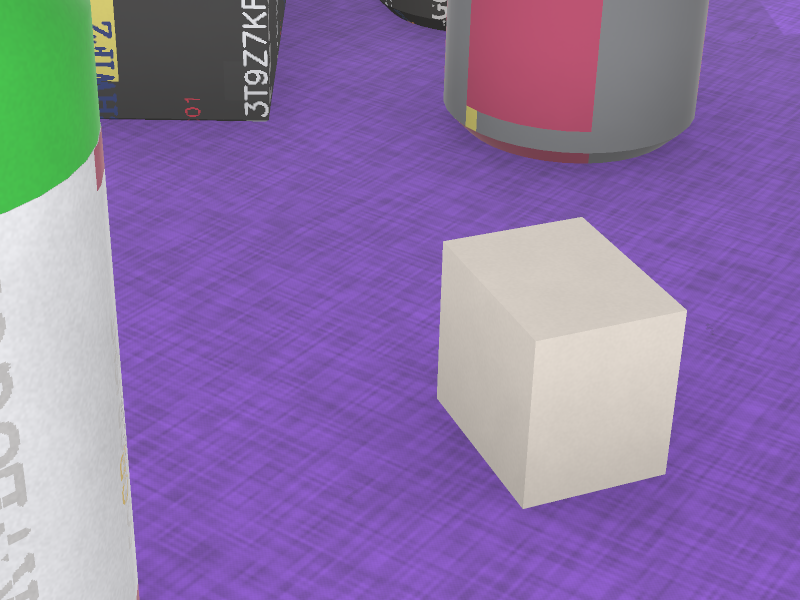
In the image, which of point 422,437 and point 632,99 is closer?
point 422,437

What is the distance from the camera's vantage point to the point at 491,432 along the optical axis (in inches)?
12.46

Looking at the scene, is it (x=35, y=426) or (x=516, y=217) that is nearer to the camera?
(x=35, y=426)

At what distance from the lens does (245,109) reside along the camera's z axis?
470 millimetres

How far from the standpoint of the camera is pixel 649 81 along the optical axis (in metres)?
0.437

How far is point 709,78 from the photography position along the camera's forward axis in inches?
20.15

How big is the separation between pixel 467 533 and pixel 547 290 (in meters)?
0.050

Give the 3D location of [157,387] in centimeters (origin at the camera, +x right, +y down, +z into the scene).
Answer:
(-5.4, 1.9, 34.4)

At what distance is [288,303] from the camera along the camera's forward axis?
37.7 centimetres

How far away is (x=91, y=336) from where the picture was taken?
20.9 centimetres

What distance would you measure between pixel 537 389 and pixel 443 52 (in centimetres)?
25.4

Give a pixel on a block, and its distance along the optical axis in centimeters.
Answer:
(558, 359), 29.3 centimeters

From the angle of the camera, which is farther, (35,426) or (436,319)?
(436,319)

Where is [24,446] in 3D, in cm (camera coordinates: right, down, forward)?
(-4.9, 1.9, 20.2)

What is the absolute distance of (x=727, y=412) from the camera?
34.0cm

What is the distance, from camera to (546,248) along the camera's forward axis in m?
0.321

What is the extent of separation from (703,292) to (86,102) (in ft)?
0.730

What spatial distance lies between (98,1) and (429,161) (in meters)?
0.108
